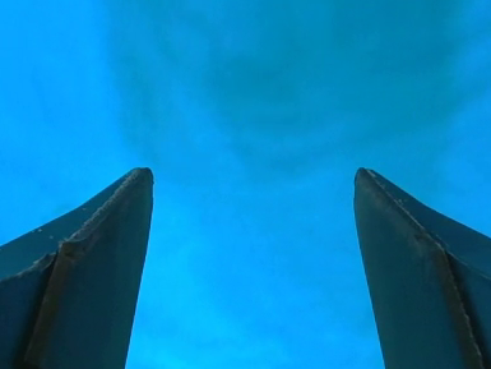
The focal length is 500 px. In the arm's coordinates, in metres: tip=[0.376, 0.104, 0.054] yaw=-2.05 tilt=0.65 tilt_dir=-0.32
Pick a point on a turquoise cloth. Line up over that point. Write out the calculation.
Turquoise cloth: pixel (262, 1)
Going straight down, the gripper lands at: (267, 142)
Offset right in the image ≈ -0.001 m
Offset up in the image ≈ 0.052 m
Image right, in the arm's axes = (cos(yaw), sin(yaw)) = (cos(-2.05), sin(-2.05)) = (-0.461, -0.887)
Image up, in the arm's axes = (-sin(yaw), cos(yaw)) = (0.887, -0.461)
Move = offset right · image right + offset up · image up = -0.001 · (-0.461, -0.887) + 0.052 · (0.887, -0.461) = (0.047, -0.023) m
Goal = tip + move = (0.376, 0.104) + (0.047, -0.023) = (0.423, 0.081) m
Length of the move = √(0.047² + (-0.023)²) = 0.052 m
Already lined up (within 0.02 m)? 0.052 ≥ 0.02, so no
